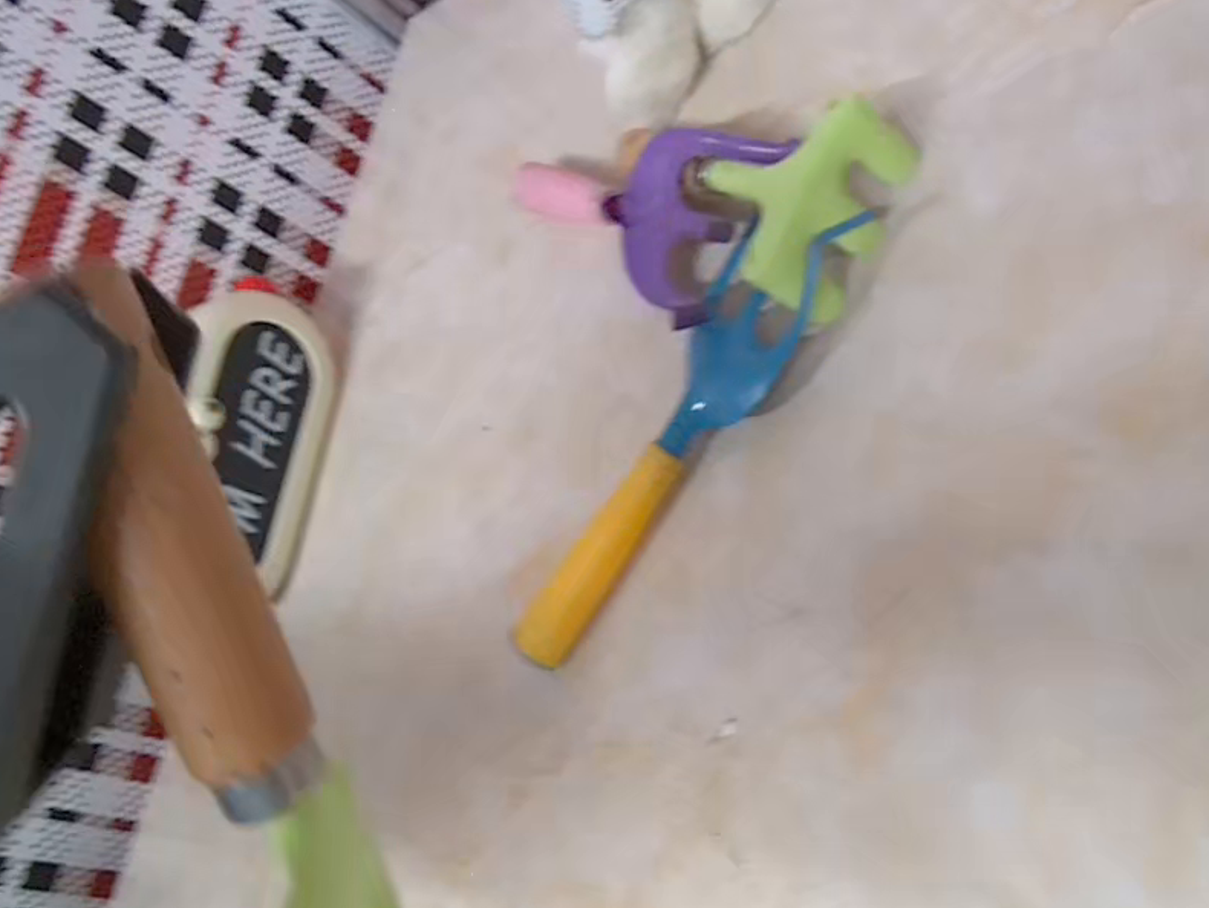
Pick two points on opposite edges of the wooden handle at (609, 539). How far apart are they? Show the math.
Real size ~ 9.9 cm
Edges: (531, 658), (667, 453)
Apparent size = sqrt((667 - 531)**2 + (658 - 453)**2) = 246 px
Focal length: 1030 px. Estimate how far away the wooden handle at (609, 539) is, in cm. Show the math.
Depth = focal length * real size / apparent size = 1030 * 9.9 / 246 = 41.5 cm
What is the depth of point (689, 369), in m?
0.428
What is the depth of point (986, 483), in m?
0.333
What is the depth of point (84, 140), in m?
0.724
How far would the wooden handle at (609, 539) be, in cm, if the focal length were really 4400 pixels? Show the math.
Depth = focal length * real size / apparent size = 4400 * 9.9 / 246 = 177.1 cm
